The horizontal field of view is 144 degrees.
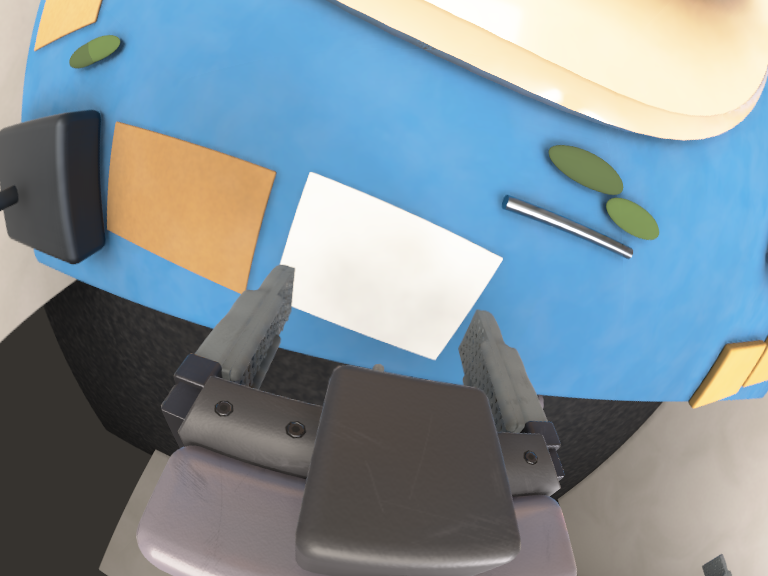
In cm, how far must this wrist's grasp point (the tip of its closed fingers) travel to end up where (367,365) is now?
11.0

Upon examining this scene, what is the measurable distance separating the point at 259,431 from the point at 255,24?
216 millimetres

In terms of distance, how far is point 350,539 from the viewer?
0.090ft

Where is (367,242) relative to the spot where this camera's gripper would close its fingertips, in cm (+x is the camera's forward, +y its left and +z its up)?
(3.9, 1.0, 4.2)

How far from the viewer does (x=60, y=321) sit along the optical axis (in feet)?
4.171

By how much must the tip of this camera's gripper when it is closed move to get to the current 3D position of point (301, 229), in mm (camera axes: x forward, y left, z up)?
(36, 54, 51)

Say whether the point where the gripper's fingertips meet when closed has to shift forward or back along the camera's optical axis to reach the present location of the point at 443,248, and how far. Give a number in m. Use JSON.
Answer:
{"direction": "forward", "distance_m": 0.039}

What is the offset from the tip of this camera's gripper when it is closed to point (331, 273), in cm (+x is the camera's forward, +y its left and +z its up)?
(5.1, 3.5, 2.2)

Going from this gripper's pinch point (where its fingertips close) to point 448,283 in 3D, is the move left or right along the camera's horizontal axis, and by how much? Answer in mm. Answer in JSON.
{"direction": "right", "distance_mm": 46}

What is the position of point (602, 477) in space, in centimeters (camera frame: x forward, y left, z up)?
(164.3, -172.7, -149.7)

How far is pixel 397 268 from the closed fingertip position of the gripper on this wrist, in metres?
0.054

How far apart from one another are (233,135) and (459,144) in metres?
0.144

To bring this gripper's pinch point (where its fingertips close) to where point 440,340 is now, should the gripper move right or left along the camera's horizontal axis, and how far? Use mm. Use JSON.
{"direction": "right", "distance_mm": 45}

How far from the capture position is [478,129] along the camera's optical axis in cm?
16.0

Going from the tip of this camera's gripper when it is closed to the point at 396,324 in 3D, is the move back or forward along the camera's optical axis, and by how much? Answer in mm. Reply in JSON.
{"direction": "forward", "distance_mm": 69}

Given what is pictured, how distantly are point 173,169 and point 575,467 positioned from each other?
264.4cm

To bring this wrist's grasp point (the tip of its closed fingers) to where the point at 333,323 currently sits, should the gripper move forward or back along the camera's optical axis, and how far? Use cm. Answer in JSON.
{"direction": "forward", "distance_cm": 7.4}

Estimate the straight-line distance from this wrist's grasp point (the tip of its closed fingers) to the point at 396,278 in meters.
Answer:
0.055

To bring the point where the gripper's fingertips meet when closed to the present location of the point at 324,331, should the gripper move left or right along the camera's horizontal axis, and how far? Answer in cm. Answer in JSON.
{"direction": "left", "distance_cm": 4.6}

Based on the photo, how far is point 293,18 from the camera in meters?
0.128
